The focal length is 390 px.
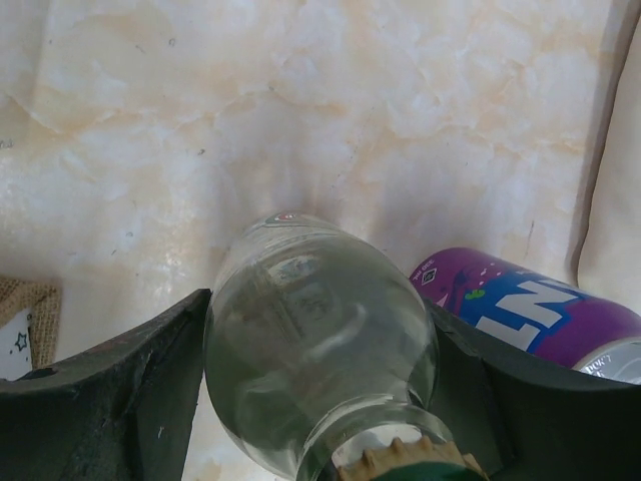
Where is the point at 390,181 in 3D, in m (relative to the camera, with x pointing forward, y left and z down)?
(0.212, -0.038, -0.033)

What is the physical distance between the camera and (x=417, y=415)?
67 millimetres

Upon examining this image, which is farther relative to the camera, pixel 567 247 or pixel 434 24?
pixel 567 247

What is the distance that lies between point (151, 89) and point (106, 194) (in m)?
0.055

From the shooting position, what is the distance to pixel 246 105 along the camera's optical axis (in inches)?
7.57

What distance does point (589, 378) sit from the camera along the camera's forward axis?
0.070 m

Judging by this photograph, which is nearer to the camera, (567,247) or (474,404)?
(474,404)

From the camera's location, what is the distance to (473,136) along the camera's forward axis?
0.215 meters

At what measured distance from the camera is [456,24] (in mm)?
202

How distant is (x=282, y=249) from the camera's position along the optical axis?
0.348ft

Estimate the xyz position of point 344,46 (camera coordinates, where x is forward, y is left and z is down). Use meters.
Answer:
(0.194, -0.012, -0.098)

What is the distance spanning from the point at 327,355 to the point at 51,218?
17.0 cm

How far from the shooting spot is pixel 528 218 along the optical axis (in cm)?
23.1

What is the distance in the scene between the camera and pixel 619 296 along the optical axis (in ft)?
0.722

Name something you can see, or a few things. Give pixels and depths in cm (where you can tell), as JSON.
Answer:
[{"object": "clear glass bottle", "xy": [300, 281]}, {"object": "purple can", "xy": [531, 310], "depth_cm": 13.7}, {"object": "beige cloth", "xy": [620, 181], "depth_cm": 21.2}, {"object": "table", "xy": [251, 89], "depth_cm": 19.1}]

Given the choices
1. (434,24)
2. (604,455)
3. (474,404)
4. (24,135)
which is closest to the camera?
(604,455)

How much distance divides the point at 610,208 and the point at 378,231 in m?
0.131

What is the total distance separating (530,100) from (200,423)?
0.259 m
